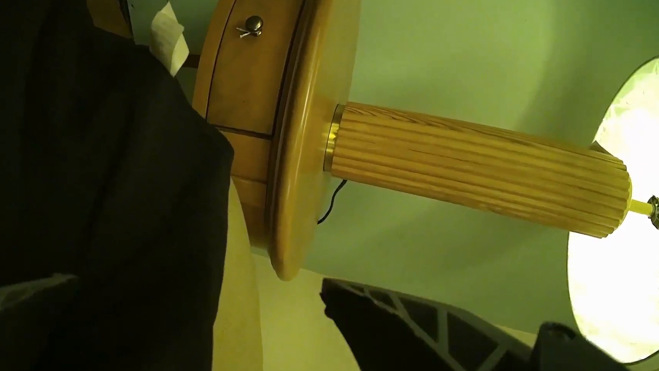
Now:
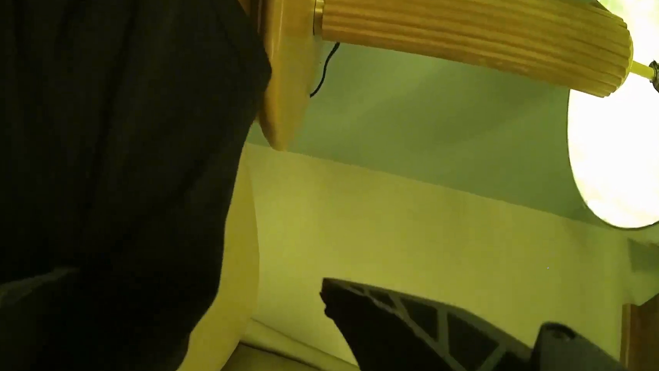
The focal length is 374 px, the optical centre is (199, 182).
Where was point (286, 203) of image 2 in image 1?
[288, 322]
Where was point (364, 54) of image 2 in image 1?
[369, 189]
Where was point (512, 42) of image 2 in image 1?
[512, 189]
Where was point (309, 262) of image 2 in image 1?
out of view
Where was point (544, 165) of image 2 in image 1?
[546, 293]
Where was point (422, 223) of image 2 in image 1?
hidden
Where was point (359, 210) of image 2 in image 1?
hidden
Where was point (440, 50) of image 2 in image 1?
[443, 194]
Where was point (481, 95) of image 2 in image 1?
[483, 225]
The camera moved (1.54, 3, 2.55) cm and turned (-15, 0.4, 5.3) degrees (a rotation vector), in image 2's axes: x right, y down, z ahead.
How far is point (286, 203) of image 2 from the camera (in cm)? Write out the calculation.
Match in image 1: (288, 322)
Lens distortion: small
Without the rotation = (288, 322) rotated by (15, -0.4, -5.3) degrees = (288, 210)
Disparity in y = 210 − 203 = 7 px, too small to triangulate
Depth ≈ 129.2 cm
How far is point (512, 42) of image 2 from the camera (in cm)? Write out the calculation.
Match in image 1: (512, 189)
Lens distortion: too large to triangulate
Depth ≈ 40.7 cm
